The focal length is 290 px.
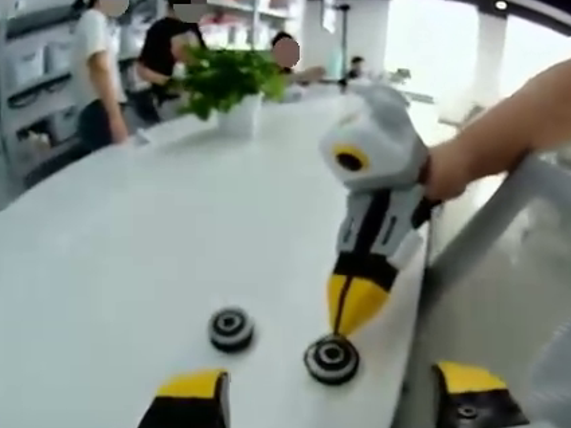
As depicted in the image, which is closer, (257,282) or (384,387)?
(384,387)

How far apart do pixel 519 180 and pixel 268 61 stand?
765 mm

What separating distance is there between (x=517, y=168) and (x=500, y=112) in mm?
61

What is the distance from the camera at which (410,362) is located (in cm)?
23.2

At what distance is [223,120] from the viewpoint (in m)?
0.868

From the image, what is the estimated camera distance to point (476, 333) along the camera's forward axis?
0.677 ft

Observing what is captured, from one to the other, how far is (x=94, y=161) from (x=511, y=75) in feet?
17.676

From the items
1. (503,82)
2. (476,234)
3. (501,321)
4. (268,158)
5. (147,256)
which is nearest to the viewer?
(501,321)

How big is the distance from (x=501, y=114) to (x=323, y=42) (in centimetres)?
494.6

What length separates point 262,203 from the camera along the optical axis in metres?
0.476

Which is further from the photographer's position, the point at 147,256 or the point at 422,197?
the point at 147,256

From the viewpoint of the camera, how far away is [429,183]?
22.2cm

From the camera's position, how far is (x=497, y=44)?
3132 millimetres

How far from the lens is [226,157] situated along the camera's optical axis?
0.695m

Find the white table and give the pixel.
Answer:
[75,274]

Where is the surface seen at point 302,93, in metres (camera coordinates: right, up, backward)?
(0.079, 0.665, -1.470)

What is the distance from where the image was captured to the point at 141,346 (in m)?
0.241

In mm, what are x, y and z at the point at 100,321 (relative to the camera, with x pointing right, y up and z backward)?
(-223, -117, -267)
